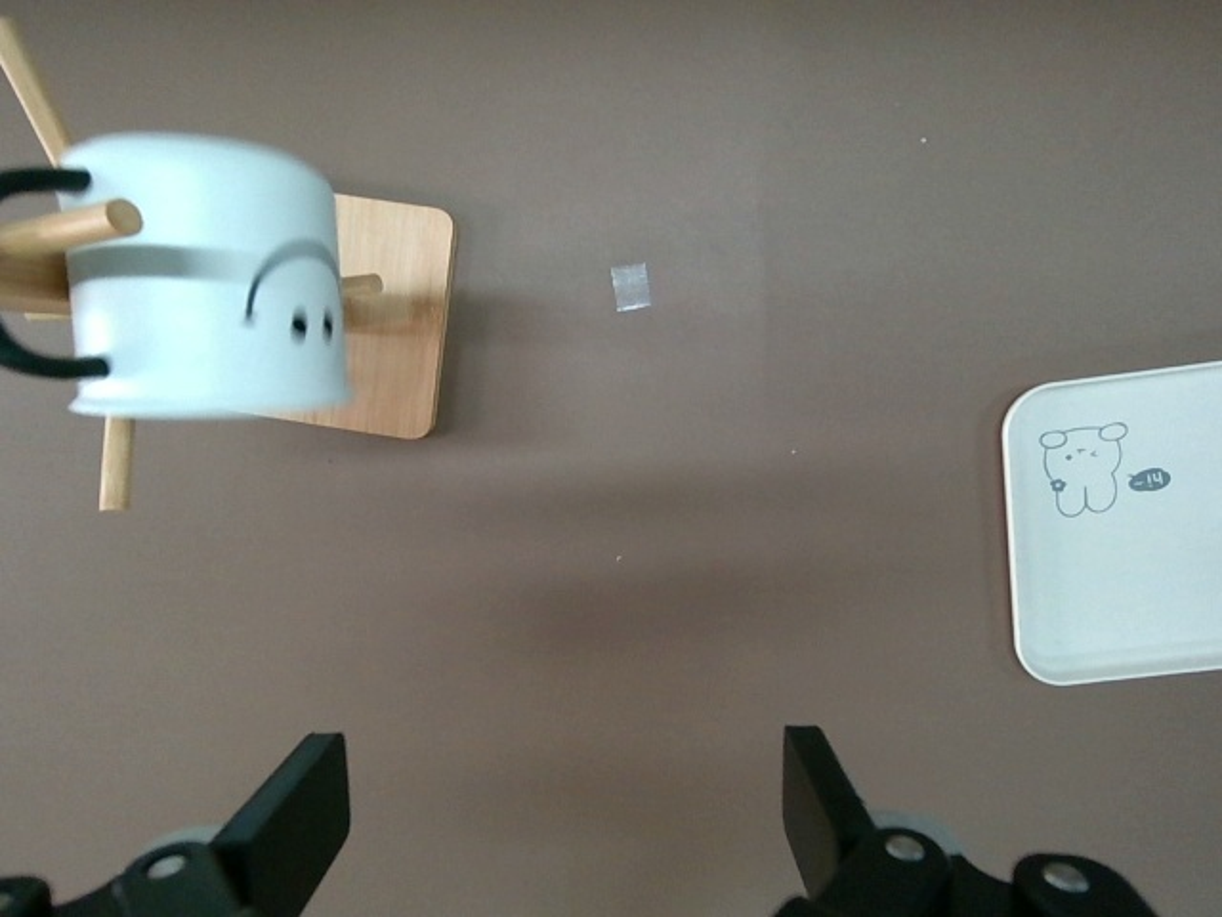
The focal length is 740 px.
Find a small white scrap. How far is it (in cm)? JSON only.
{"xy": [631, 277], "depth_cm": 51.0}
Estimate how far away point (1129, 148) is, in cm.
48.4
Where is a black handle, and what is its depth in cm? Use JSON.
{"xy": [20, 358], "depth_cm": 22.9}
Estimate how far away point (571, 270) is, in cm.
51.1
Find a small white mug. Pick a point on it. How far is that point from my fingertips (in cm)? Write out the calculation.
Where the fingertips would meet: pixel (570, 746), depth: about 16.4 cm
Small white mug: pixel (205, 314), depth: about 24.2 cm
Forward = object depth - fingertip depth = 24.2 - 16.4 = 7.8 cm
Right of the fingertips: about -12.5 cm
Down from the fingertips: about -11.2 cm
Straight-line distance = sqrt(forward^2 + right^2 + down^2) = sqrt(7.8^2 + (-12.5)^2 + (-11.2)^2) = 18.5 cm
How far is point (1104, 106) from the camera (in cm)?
48.1
